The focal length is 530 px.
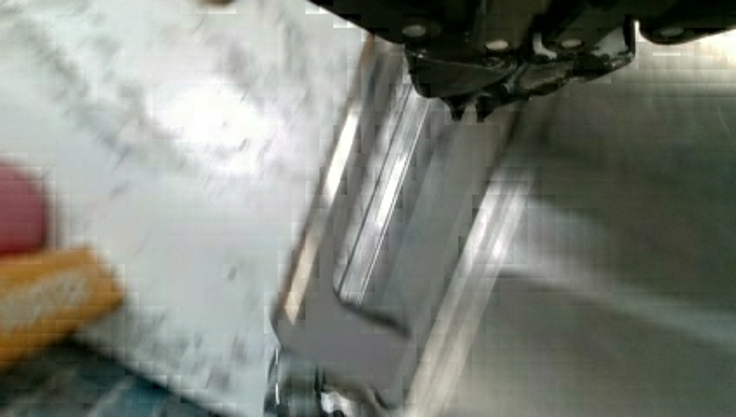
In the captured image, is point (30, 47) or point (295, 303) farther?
point (30, 47)

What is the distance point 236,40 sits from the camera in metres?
0.40

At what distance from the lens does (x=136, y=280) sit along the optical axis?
1.336ft

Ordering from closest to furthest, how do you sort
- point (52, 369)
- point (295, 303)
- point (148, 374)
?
point (295, 303)
point (52, 369)
point (148, 374)

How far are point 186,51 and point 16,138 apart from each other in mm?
141

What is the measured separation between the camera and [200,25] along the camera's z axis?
1.315 ft

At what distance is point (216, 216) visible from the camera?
408mm

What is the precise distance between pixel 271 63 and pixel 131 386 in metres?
0.27

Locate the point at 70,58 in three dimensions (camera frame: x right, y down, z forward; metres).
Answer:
(-0.225, -0.106, 0.396)

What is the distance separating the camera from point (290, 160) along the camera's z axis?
40.9 centimetres

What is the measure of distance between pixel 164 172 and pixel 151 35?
10.2 cm

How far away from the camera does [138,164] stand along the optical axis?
0.40 meters

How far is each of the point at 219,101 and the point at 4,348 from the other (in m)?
0.21

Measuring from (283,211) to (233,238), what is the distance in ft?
0.14

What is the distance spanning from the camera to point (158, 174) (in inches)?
15.90

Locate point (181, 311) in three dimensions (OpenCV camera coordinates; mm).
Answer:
(-149, 83, 411)

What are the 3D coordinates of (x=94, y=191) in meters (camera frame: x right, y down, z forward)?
(-0.210, -0.008, 0.402)

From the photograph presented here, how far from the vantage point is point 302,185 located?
1.347 feet

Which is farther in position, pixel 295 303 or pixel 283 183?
pixel 283 183

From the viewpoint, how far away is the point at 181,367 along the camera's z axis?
0.41m

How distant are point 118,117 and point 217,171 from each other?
0.08 m

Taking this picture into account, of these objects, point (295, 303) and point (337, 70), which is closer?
point (295, 303)

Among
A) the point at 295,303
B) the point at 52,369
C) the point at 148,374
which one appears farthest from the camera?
the point at 148,374
